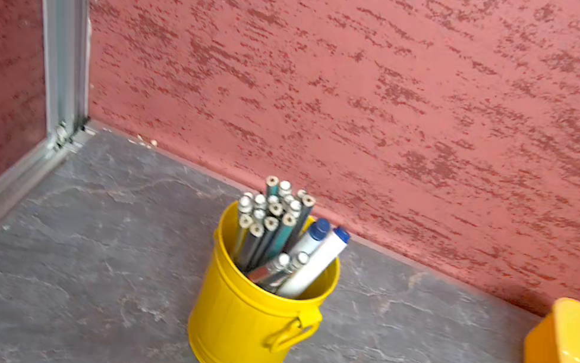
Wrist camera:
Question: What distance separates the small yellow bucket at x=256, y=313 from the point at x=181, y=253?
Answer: 16 cm

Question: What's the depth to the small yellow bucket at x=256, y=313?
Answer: 26 cm

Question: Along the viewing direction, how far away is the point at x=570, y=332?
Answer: 49 cm

